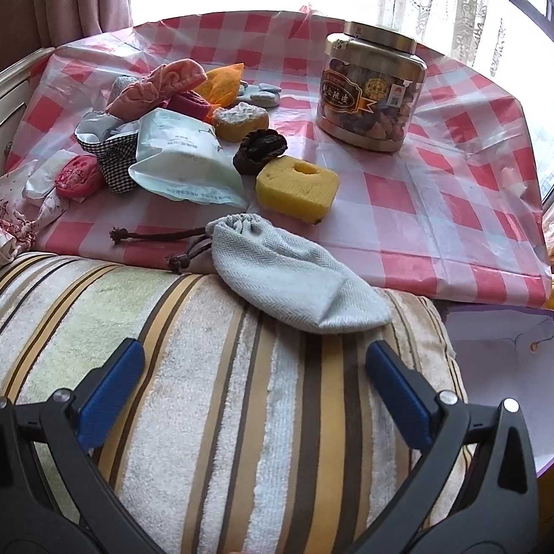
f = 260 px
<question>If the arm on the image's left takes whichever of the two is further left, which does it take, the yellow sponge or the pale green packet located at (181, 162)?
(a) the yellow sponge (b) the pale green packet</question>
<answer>(b) the pale green packet</answer>
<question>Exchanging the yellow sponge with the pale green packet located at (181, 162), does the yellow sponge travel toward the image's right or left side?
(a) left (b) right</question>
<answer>(a) left</answer>
